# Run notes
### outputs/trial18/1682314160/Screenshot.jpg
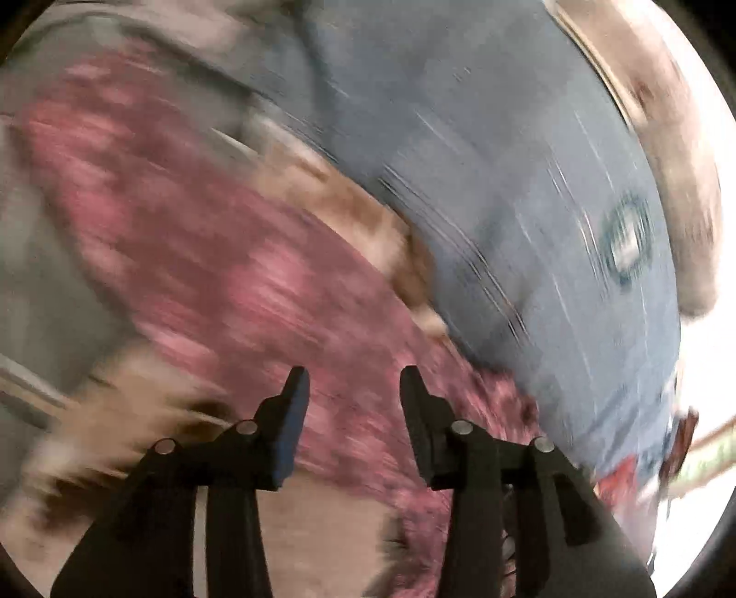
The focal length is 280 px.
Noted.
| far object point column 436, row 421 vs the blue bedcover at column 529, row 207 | the blue bedcover at column 529, row 207 |
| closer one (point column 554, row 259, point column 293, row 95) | point column 293, row 95 |
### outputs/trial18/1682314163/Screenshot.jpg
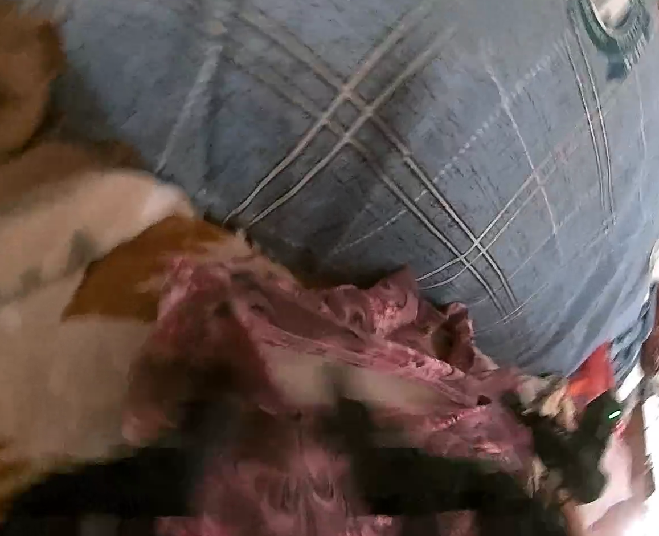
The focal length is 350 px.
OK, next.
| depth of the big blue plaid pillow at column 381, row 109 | 15.6 cm |
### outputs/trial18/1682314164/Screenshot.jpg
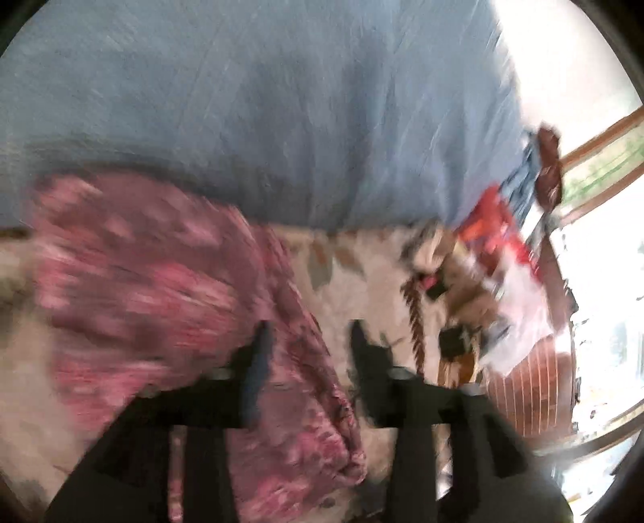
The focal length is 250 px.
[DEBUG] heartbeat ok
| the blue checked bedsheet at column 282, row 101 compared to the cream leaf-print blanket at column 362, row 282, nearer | the blue checked bedsheet |
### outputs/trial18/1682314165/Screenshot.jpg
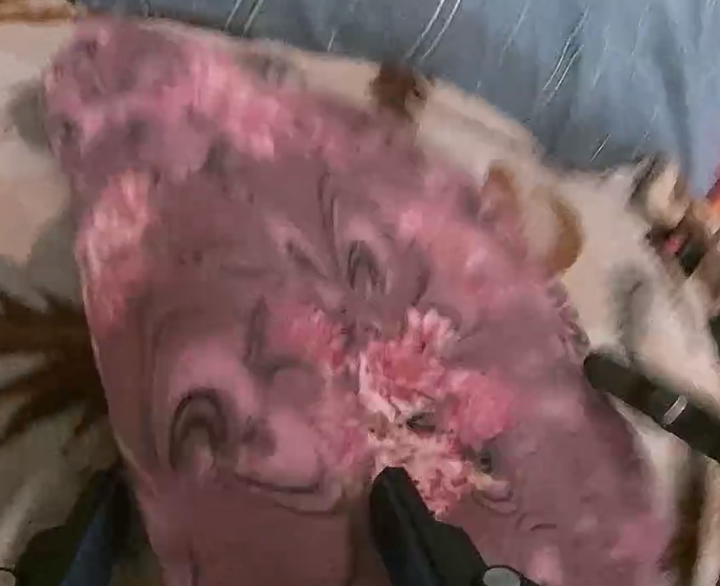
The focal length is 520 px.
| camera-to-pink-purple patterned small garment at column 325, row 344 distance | 12.1 cm |
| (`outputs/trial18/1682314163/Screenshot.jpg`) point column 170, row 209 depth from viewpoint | 13.7 cm |
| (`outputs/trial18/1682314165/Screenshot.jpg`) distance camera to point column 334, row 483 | 10.4 cm |
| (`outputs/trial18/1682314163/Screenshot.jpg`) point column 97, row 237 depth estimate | 10.6 cm |
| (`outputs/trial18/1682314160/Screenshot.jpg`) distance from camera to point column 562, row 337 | 35.3 cm |
